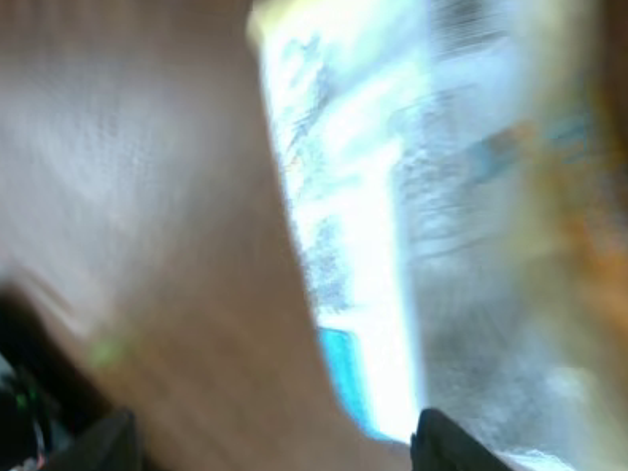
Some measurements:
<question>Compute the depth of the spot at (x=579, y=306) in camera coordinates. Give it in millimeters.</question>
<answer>166 mm</answer>
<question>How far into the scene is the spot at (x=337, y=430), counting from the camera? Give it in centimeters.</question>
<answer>27.3 cm</answer>
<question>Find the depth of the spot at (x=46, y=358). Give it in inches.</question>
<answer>14.8 in</answer>
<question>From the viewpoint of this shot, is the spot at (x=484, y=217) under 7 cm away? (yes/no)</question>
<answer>No</answer>
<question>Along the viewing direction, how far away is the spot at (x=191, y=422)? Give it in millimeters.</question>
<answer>324 mm</answer>
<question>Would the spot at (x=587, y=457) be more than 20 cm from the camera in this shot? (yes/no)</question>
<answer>No</answer>
